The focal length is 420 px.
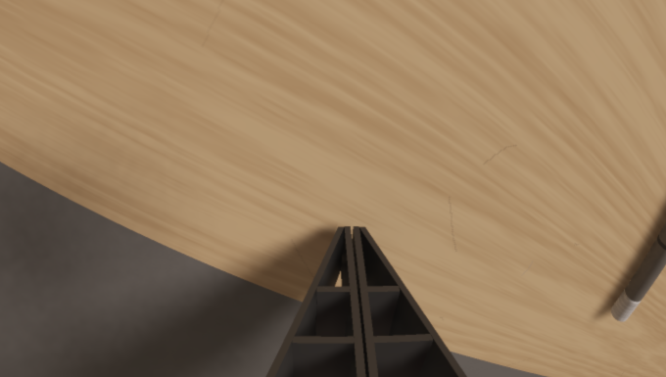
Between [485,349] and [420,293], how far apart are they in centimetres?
5.6

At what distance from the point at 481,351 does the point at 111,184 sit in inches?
5.93

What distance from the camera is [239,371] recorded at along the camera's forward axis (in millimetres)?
159

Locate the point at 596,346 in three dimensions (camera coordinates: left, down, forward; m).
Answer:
(-0.134, 0.080, 0.174)

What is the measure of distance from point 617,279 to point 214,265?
0.493 ft

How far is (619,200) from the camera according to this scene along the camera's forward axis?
112 millimetres

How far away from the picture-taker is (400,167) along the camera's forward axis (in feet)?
0.327

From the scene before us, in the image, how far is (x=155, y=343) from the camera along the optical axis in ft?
0.477

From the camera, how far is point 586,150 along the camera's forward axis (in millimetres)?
100

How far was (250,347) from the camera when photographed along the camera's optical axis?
14.7 cm

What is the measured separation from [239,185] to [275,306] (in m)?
0.050

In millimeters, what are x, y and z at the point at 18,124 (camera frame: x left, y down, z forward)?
(80, -16, 85)

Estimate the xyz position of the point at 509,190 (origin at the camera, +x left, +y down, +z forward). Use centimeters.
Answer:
(-4.8, 0.1, 10.6)

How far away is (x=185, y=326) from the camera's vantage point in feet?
0.452

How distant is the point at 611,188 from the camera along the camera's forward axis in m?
0.109

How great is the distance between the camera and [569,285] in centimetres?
13.7

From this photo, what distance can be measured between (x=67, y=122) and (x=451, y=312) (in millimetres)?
132
